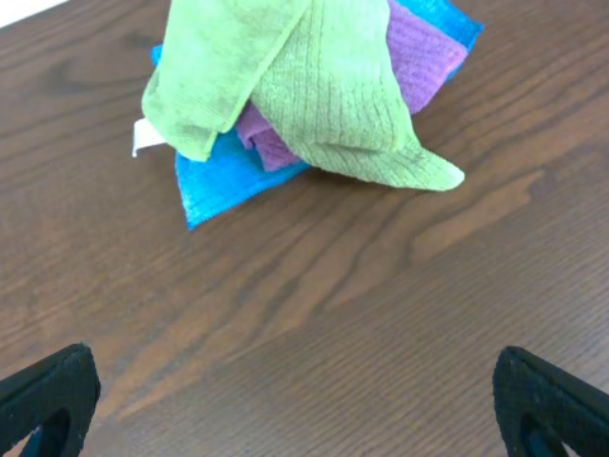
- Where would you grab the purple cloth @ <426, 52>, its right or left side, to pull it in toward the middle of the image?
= left
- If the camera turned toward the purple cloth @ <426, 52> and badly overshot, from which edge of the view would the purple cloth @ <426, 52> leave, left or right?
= left
